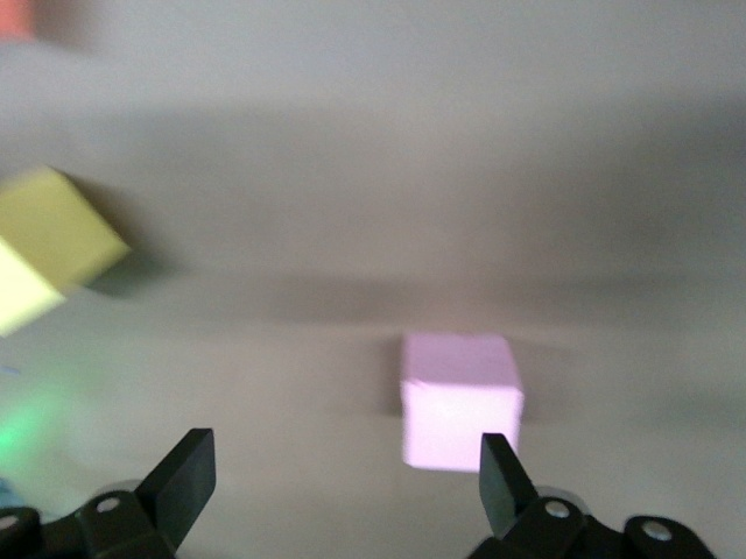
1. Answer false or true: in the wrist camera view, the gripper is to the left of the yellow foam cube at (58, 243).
false
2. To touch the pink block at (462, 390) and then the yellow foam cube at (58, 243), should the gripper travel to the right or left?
left
